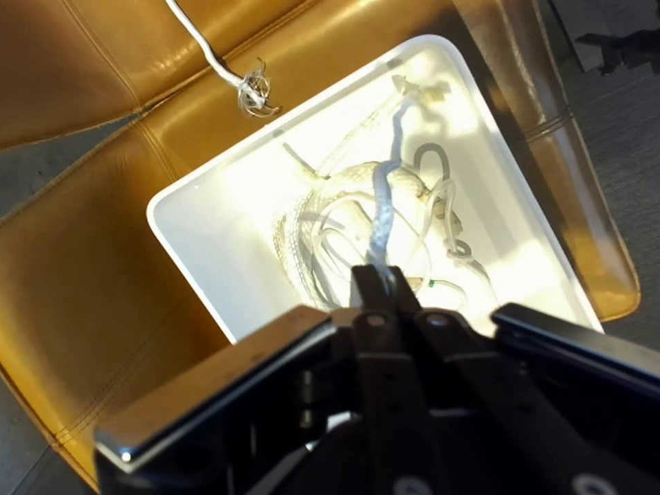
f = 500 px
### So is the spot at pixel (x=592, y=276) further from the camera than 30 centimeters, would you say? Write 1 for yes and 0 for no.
1

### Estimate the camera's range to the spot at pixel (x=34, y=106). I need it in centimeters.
Depth: 42.5 centimeters.

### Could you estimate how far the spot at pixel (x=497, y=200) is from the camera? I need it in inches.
About 21.1 inches.

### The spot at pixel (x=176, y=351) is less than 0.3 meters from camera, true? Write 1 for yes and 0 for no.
0

